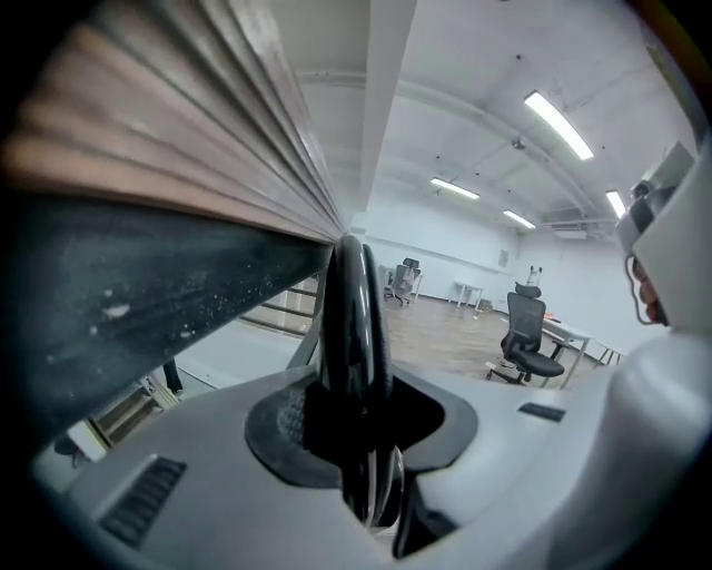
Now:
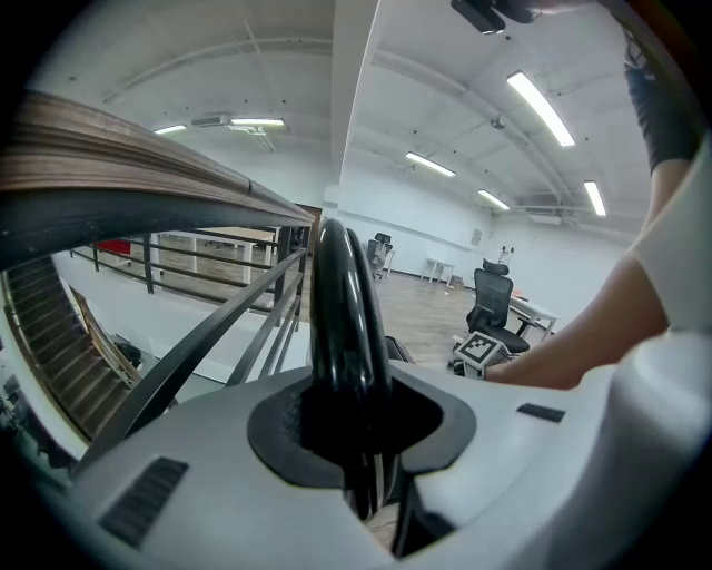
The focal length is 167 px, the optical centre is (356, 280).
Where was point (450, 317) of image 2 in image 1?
[480, 343]
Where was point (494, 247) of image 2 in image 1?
[522, 268]
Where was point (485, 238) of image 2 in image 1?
[512, 259]
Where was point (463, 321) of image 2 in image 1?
[495, 346]
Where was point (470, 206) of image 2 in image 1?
[495, 227]
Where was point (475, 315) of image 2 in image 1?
[510, 340]
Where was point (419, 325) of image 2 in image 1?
[452, 352]
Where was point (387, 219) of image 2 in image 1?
[414, 244]
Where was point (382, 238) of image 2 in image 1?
[410, 263]
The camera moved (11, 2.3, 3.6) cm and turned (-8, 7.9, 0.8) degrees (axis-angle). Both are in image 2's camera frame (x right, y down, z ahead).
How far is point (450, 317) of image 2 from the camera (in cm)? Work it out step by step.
Match in image 1: (480, 343)
Lens distortion: too large to triangulate
Depth by eye ≈ 261.2 cm
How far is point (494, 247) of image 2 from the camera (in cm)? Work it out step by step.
Match in image 1: (522, 268)
Lens distortion: too large to triangulate
Depth by eye ≈ 488.6 cm
